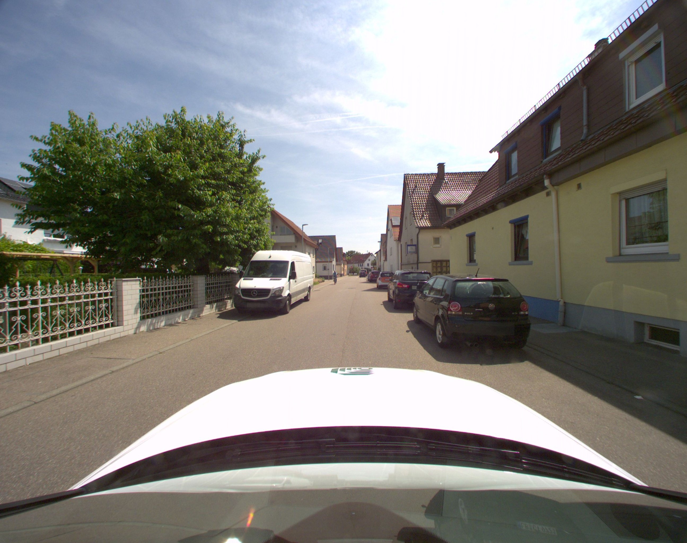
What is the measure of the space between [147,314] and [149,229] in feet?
8.64

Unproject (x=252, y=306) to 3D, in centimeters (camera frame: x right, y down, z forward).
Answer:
(-342, 130, 915)

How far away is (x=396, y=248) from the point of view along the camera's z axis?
118 ft

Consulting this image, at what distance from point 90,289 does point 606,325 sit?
11092mm

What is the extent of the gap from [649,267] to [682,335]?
1.15 m

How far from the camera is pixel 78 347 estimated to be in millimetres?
5255

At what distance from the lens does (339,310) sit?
10.3m

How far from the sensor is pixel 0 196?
67.2 ft

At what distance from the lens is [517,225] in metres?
8.90

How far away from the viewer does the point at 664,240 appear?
4248mm

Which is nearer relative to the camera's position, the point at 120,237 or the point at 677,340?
the point at 677,340

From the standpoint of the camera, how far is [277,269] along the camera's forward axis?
1164 centimetres

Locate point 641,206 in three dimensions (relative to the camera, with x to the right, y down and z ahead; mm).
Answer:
(5537, -1189, 4850)

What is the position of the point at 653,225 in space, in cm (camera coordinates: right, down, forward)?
(545, -78, 459)

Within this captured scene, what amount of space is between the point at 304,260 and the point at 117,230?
7.52 metres

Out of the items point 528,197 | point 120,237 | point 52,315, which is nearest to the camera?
point 52,315

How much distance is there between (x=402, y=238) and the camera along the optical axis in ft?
97.3

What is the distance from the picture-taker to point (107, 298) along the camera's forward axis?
21.6 ft

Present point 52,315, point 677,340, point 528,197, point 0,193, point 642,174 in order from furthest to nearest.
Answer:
point 0,193 → point 528,197 → point 52,315 → point 642,174 → point 677,340

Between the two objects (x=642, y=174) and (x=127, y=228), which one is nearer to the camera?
(x=642, y=174)

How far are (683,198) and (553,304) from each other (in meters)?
3.41

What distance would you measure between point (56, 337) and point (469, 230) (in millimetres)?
13493

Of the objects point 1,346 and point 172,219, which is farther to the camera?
point 172,219
